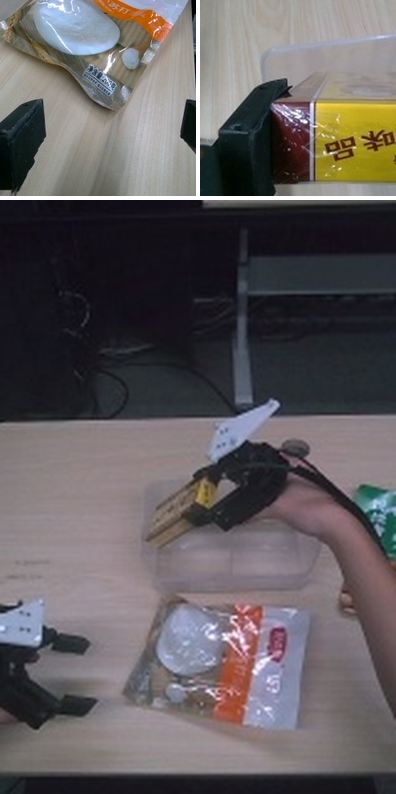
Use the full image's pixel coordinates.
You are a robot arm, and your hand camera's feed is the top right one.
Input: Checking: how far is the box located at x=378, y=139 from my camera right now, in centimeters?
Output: 7.3 centimeters
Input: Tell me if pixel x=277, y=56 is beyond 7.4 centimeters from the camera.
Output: Yes
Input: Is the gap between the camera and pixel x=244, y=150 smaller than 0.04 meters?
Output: No
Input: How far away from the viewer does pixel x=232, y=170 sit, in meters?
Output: 0.072 meters
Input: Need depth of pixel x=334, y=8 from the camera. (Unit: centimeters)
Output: 31.6 centimeters
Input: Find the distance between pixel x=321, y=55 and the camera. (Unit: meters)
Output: 0.180 meters
